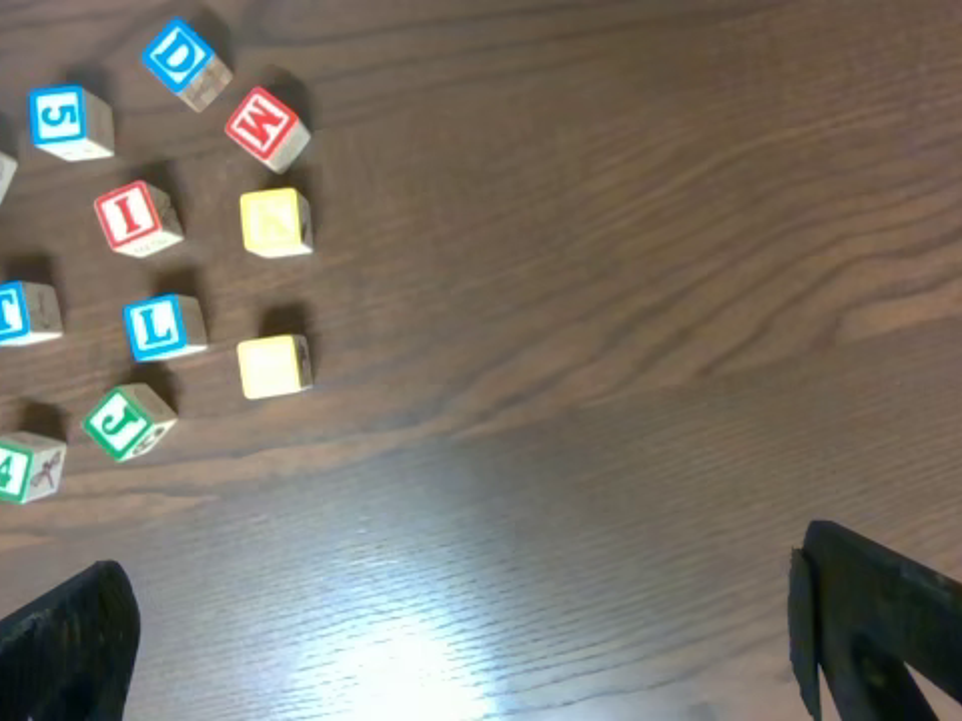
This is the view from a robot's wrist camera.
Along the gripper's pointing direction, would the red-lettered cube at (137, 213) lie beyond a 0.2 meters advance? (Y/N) Y.
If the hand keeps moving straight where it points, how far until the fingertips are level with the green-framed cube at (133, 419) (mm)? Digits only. 232
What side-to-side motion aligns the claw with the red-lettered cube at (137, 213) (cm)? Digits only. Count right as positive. -16.7
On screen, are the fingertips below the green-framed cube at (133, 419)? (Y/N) Y.
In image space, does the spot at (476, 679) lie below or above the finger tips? Below.
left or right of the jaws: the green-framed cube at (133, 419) left
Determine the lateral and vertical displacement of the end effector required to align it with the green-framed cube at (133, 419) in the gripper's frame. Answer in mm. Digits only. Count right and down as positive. (-170, 105)
